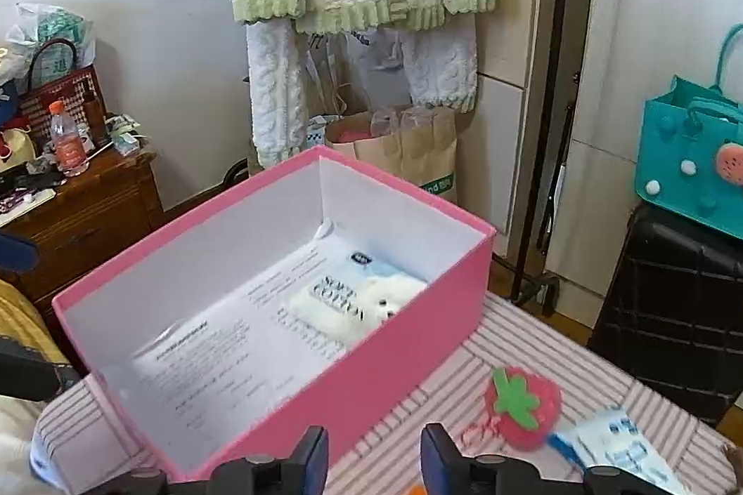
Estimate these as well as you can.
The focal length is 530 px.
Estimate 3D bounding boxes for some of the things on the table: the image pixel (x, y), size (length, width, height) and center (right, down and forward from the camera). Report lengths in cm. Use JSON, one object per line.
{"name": "pink box", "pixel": [190, 263], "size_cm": [28.0, 21.2, 9.9], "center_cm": [-6.8, 4.9, 39.2]}

